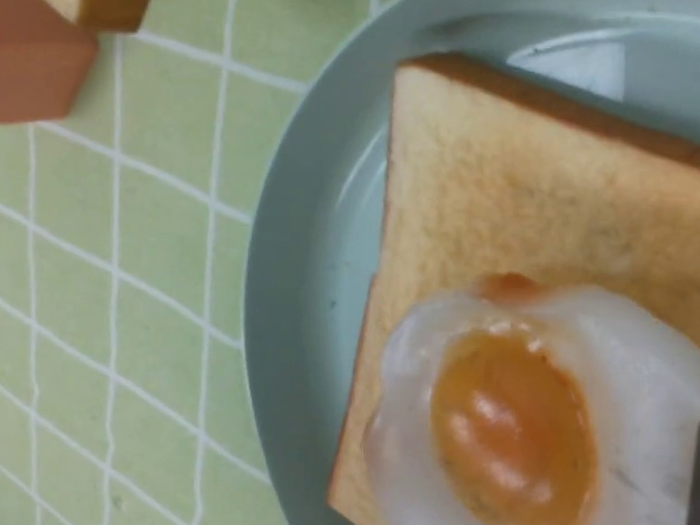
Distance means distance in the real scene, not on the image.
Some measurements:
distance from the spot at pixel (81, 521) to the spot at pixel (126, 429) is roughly 6.1 cm
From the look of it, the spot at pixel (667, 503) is 12.2 cm from the camera.
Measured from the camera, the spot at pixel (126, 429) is 30.8 cm away.
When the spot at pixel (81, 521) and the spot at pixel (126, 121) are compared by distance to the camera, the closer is the spot at pixel (126, 121).
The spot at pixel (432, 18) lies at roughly 17.3 cm from the camera.
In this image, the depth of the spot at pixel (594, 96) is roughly 16.4 cm.
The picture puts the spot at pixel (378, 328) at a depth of 18.6 cm.
